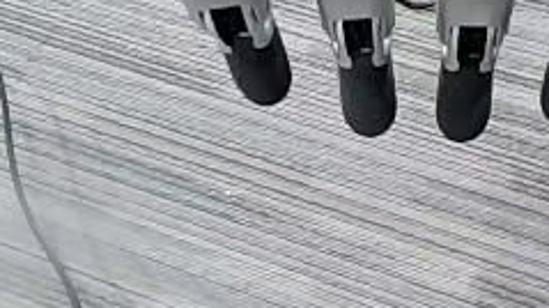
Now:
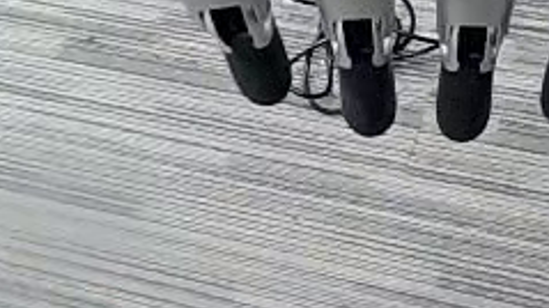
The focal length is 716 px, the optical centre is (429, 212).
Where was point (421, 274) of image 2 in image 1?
[494, 176]
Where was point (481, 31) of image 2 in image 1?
on the gripper
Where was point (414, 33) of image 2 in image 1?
out of view
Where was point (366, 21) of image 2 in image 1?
on the gripper
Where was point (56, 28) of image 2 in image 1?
out of view
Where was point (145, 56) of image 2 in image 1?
out of view
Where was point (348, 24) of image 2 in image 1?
on the gripper
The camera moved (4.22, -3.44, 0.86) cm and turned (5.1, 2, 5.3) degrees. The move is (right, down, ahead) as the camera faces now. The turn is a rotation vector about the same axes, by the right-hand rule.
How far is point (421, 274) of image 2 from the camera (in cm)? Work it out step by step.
Match in image 1: (494, 176)
Lens distortion: small
Without the rotation = (494, 176) rotated by (-5.1, -2, -5.3) degrees = (468, 235)
Shift in x = 468 - 421 = 47 px
Pixels from centre = 468 - 429 = 39 px
Depth = (focal length × move right - pixels from centre × move ahead) / shift = (716 × 4.22 - 39 × 0.86) / 47 = (3021.52 - 33.54) / 47 = 2987.98 / 47 = 63.6 cm
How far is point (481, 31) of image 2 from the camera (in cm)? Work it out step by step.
Match in image 1: it moves with the camera, so can't triangulate
Estimated depth ≈ 16.4 cm
